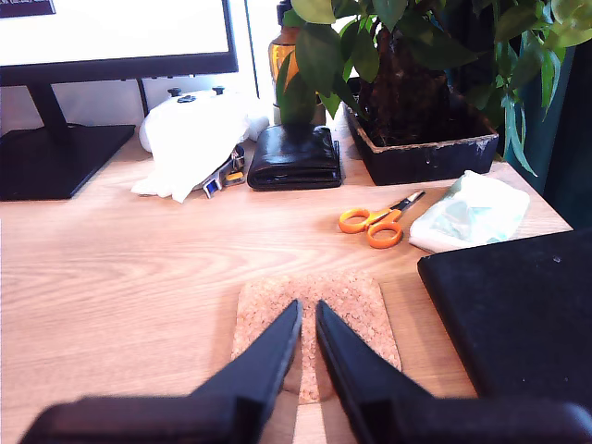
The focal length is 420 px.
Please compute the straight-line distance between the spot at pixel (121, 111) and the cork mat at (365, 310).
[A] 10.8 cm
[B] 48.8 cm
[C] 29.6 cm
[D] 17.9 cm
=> B
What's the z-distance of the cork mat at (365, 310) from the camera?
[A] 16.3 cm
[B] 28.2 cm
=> B
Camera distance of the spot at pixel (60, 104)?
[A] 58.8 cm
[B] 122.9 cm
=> A
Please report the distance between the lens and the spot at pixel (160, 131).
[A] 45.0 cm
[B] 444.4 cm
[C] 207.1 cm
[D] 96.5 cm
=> A
